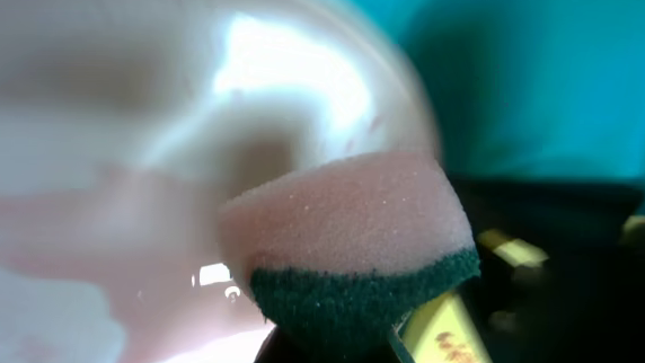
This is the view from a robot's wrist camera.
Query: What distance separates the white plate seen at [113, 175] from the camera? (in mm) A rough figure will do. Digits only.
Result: 114
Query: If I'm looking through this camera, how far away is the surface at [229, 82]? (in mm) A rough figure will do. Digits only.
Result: 116
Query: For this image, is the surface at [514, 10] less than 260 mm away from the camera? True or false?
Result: true
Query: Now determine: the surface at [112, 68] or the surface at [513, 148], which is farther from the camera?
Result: surface at [513, 148]
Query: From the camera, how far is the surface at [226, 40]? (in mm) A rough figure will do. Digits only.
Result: 111
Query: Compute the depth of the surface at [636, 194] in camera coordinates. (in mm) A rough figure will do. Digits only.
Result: 103
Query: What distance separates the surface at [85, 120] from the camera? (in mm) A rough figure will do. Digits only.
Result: 106
